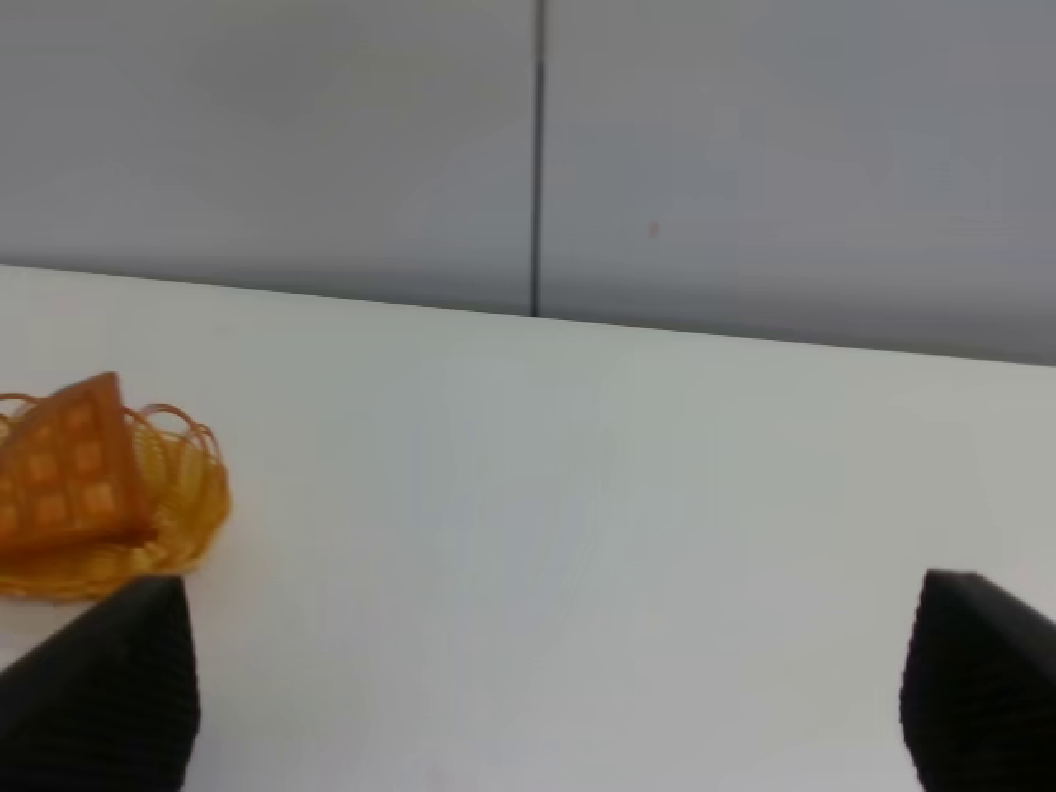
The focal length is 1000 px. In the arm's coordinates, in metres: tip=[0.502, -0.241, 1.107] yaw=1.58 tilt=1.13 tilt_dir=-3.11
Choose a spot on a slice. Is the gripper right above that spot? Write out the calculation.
Slice: pixel (71, 469)
Going straight down, the gripper lands: below the image
Gap right in the image ≈ -0.227 m
Gap up in the image ≈ 0.251 m
Image right, in the arm's axes = (cos(yaw), sin(yaw)) = (cos(1.58), sin(1.58)) = (-0.009, 1.000)
Image up, in the arm's axes = (-sin(yaw), cos(yaw)) = (-1.000, -0.009)
Move = gap right × image right + gap up × image up = -0.227 × (-0.009, 1.000) + 0.251 × (-1.000, -0.009) = (-0.249, -0.229) m
New position = tip + move = (0.502, -0.241) + (-0.249, -0.229) = (0.253, -0.470) m
Distance to move = √((-0.249)² + (-0.229)²) = 0.338 m
Lined up (within 0.02 m)? 0.338 ≥ 0.02, so no
